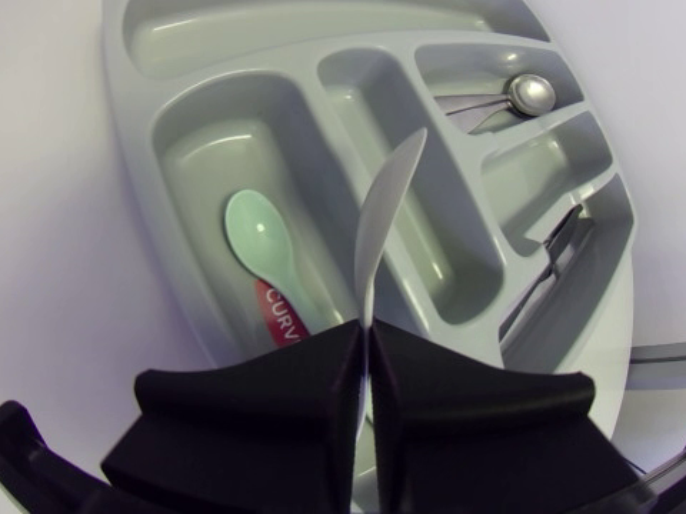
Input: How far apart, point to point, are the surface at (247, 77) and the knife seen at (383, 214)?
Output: Looks like 7.4 cm.
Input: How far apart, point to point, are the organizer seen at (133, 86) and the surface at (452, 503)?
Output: Looks like 14.1 cm.
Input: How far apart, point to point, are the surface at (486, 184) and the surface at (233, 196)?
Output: Looks like 16.1 cm.
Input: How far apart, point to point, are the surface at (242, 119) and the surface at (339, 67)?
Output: Looks like 4.8 cm.
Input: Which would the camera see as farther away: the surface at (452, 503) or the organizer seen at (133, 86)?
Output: That would be the organizer seen at (133, 86).
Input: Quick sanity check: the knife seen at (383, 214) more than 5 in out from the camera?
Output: nope
